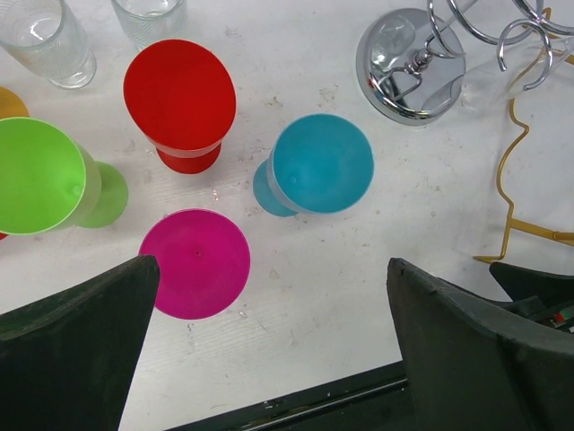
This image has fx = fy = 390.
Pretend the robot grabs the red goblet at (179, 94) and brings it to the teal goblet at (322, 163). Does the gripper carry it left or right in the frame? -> right
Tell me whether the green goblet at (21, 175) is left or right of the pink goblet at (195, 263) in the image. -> left
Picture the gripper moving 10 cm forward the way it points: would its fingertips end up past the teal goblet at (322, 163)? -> no
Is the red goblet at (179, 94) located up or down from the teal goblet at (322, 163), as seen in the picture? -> up
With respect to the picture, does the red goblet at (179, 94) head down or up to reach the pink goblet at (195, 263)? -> down
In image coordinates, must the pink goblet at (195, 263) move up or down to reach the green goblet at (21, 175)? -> up
